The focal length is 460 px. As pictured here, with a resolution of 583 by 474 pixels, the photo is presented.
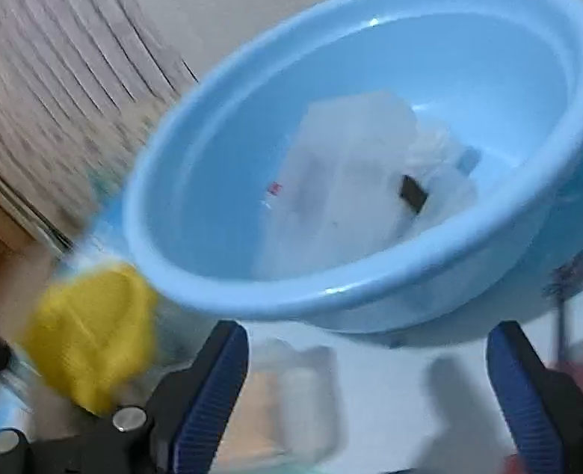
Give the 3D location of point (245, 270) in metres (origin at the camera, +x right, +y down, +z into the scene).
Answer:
(-0.027, 0.019, 0.262)

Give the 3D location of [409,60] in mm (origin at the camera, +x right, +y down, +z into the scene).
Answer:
(76, -117, 282)

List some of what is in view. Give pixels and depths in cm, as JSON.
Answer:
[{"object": "yellow toy", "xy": [92, 339], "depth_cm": 22.6}, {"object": "basin", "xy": [373, 167], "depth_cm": 21.6}]

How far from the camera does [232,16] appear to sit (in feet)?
2.535

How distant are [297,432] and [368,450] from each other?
3.8 cm

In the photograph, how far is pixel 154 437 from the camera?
0.255 ft

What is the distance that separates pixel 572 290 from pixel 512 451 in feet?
0.259

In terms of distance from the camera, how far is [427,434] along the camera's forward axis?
17.6 cm

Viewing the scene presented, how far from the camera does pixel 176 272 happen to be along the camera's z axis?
0.170m

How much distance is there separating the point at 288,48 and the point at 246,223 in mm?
130

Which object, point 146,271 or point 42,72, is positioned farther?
point 42,72

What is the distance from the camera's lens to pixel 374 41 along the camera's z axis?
0.292 meters

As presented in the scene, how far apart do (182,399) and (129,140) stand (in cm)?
121.8

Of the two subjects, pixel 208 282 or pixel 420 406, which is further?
pixel 420 406

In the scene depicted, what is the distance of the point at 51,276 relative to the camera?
1787 millimetres

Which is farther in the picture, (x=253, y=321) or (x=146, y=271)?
(x=146, y=271)

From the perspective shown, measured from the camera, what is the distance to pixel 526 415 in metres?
0.082

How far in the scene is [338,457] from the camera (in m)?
0.190
